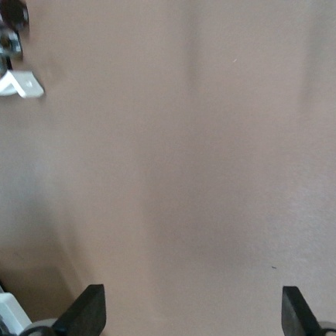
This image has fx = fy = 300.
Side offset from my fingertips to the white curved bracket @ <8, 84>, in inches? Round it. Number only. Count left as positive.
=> 8
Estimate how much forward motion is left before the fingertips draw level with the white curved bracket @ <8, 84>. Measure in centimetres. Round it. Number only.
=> 15
